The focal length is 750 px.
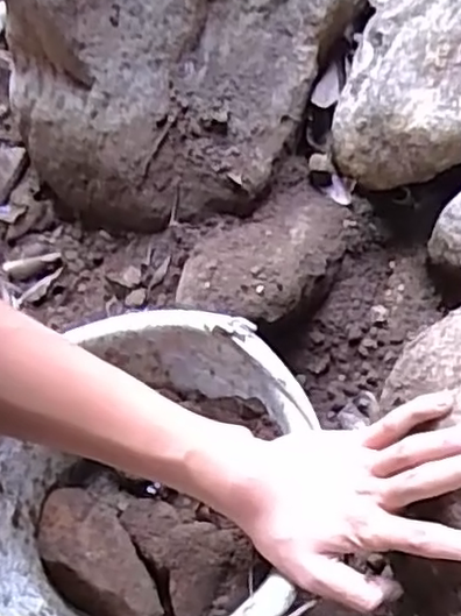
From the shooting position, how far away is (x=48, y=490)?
0.58m

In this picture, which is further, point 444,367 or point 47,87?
point 47,87

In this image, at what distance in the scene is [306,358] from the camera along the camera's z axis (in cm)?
66.4

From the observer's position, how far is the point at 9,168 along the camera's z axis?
812mm

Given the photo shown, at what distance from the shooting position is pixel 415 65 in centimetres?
61.2

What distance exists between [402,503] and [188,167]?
0.35 meters

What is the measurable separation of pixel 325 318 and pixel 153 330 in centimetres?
17.9

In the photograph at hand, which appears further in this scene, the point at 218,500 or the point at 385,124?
the point at 385,124

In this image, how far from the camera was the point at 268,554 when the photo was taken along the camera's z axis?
0.44 metres

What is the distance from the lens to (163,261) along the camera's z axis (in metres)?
0.68

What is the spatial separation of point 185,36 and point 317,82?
0.410 feet

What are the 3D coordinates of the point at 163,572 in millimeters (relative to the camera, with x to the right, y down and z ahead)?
(-49, 193, 539)

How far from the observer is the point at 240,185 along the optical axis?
2.112 ft

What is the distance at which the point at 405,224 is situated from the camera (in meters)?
0.68

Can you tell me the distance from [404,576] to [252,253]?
0.28 meters

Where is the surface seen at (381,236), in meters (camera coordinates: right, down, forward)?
(0.139, -0.065, 0.691)

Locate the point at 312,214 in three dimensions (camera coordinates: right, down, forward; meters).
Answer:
(0.073, -0.081, 0.669)

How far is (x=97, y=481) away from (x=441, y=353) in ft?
1.09

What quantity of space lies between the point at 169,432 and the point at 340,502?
0.361ft

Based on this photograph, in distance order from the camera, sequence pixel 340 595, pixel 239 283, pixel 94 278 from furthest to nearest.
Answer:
pixel 94 278 > pixel 239 283 > pixel 340 595

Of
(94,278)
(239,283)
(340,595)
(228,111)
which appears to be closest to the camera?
(340,595)

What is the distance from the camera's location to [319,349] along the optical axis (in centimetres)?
66.3
